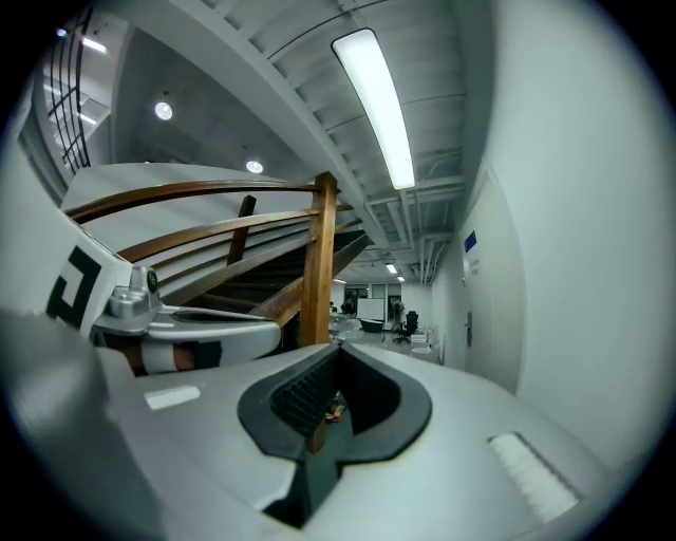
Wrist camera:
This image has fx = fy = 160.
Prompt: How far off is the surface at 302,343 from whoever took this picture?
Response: 3.2 ft.

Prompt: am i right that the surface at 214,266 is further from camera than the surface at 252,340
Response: Yep.

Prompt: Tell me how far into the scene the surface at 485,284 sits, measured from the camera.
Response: 3.1 ft.

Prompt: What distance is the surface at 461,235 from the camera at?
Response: 4.7 ft.

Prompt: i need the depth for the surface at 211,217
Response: 5.1 ft.

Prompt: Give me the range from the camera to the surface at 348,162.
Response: 4.5 ft.

